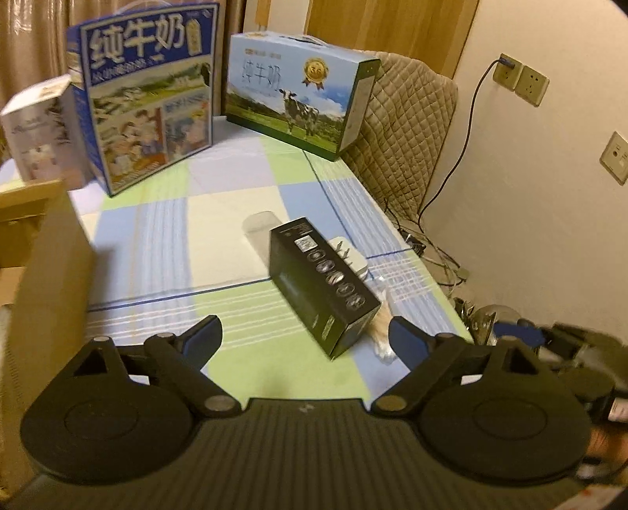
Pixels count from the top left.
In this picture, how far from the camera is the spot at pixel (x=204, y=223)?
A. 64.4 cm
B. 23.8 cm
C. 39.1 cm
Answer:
C.
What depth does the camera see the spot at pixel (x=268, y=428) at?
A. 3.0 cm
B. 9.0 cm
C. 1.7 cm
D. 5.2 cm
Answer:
D.
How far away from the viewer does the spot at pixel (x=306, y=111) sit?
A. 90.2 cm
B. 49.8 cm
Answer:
B.
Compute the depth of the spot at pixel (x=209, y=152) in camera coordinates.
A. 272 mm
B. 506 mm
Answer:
B.
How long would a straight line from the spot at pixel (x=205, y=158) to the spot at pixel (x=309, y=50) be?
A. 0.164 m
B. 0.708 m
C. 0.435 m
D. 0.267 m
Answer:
D.
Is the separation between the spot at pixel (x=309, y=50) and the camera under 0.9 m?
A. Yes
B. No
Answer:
A.
